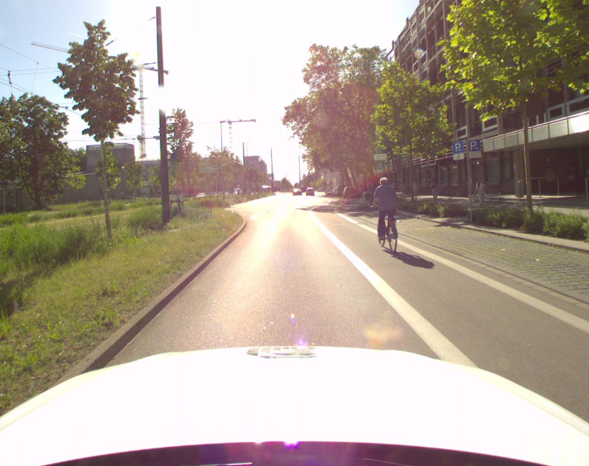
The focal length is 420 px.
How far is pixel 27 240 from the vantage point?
9.69 m

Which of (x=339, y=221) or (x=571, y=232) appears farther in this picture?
(x=339, y=221)

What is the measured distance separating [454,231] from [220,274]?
8554 mm

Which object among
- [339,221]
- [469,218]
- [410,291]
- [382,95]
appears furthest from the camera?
[382,95]

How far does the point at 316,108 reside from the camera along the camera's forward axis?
43025 millimetres

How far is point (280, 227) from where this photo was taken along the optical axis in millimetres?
17630

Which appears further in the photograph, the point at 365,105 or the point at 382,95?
the point at 365,105

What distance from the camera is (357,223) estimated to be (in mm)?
18796

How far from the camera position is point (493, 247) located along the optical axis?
997cm

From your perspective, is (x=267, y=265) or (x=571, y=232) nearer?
(x=267, y=265)

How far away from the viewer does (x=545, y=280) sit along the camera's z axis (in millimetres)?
6723

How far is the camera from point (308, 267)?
836cm

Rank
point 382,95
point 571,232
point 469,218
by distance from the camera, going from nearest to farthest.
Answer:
point 571,232 < point 469,218 < point 382,95

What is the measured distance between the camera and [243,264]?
885 cm

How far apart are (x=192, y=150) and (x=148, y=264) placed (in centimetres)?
1416

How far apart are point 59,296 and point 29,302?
43cm

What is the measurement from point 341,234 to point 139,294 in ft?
29.6

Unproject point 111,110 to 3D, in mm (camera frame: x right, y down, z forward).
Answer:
(-4558, -2997, 9885)

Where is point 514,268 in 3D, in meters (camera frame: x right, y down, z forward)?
(3.85, 0.58, 7.68)

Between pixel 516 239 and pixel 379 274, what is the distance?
18.1 ft

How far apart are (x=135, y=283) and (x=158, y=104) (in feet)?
46.0

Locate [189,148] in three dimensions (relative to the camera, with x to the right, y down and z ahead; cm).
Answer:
(-559, -438, 2143)

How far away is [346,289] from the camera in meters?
6.64
